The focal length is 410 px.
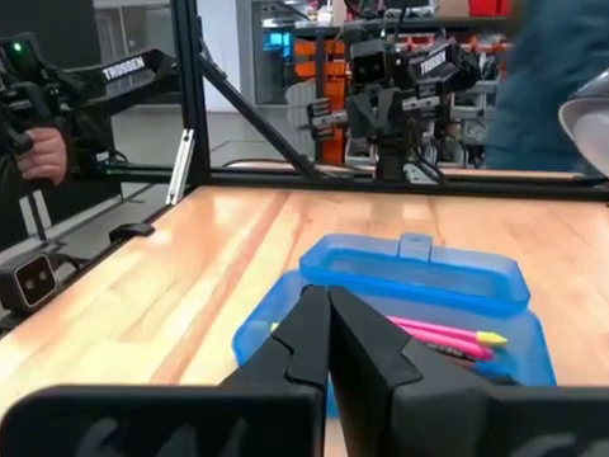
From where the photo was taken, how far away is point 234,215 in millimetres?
650

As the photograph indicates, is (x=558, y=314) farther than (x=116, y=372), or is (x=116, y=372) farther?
(x=558, y=314)

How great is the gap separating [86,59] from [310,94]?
1495mm

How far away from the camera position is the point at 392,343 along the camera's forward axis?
7.2 cm

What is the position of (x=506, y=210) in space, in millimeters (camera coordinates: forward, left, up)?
(663, -316, 29)

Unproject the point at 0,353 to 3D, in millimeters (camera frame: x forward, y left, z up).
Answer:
(345, 265, -109)

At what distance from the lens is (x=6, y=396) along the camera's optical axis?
0.990ft

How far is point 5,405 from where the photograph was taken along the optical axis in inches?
11.56

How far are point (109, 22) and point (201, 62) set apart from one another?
412.1cm

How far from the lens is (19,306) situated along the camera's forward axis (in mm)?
386

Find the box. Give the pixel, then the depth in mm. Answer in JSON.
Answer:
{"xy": [410, 286], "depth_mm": 392}

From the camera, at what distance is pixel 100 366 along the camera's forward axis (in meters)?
0.33

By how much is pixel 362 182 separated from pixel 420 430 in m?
0.71

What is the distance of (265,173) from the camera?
793 mm

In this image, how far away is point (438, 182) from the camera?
2.407ft

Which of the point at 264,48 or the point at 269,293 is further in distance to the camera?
the point at 264,48

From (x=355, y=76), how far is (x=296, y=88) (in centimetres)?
228.2
